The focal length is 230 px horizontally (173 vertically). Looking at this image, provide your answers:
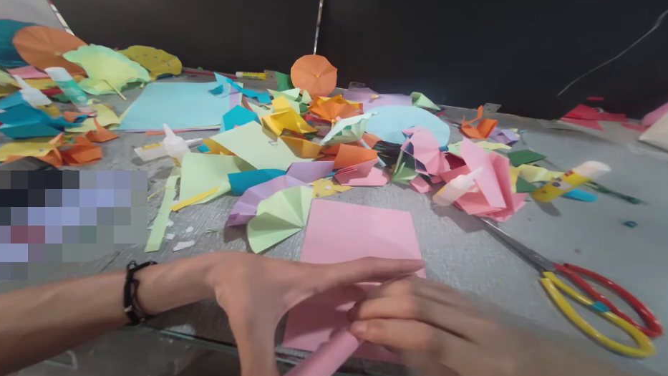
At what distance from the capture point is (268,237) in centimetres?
28.1

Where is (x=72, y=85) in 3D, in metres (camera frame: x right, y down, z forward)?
(-0.511, -0.265, 0.382)

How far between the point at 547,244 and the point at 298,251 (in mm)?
361

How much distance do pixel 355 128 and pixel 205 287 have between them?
0.343m

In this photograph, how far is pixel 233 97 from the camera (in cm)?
56.5

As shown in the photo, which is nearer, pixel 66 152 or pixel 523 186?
pixel 66 152

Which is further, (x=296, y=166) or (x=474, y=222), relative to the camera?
(x=474, y=222)

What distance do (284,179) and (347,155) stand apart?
0.407ft

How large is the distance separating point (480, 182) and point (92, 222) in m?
0.533

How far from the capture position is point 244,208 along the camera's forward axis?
30.1cm

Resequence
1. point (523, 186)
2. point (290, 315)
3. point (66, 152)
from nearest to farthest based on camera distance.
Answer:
point (290, 315), point (66, 152), point (523, 186)

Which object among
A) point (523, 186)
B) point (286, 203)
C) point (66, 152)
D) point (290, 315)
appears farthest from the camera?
point (523, 186)

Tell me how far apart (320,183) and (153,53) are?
75.7 centimetres

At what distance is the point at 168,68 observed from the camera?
2.113 ft

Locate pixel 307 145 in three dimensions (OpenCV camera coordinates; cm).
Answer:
(-4.8, -10.0, 40.1)

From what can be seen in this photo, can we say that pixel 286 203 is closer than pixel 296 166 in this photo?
Yes

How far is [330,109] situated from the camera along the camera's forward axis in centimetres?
45.4

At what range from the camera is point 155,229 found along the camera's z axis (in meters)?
0.270

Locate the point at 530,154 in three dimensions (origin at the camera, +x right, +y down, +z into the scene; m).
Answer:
(0.439, -0.104, 0.561)

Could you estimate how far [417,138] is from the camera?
0.416 meters

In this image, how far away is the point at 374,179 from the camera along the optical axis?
0.410 meters

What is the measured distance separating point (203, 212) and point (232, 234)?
60mm

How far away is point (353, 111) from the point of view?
47.3 centimetres
